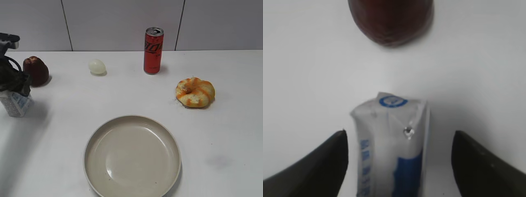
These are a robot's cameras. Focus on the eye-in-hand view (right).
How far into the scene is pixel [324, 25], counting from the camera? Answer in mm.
192 mm

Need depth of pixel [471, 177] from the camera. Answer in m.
0.092 m

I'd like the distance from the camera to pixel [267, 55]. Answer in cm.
19.7 cm

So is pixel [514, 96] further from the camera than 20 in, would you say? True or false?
False

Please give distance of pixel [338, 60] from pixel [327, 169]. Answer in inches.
4.7 in

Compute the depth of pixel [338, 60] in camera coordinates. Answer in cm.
18.9 cm

